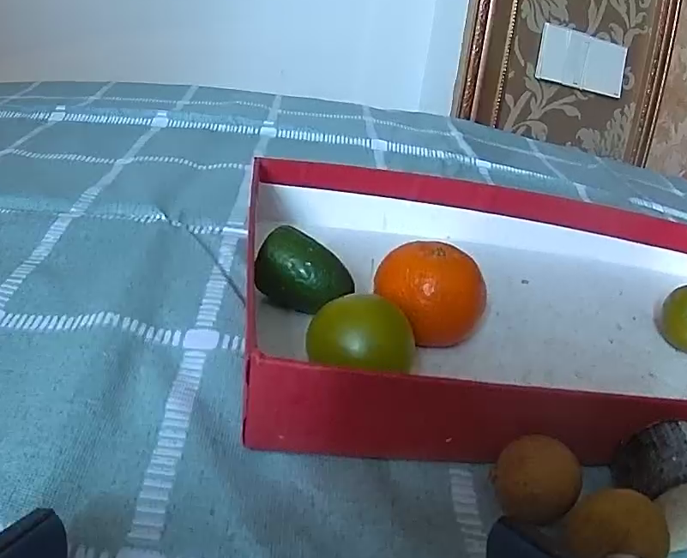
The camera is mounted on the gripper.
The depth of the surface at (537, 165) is 58.7 cm.
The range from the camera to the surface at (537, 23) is 87.4 cm.
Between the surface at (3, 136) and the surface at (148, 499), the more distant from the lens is the surface at (3, 136).
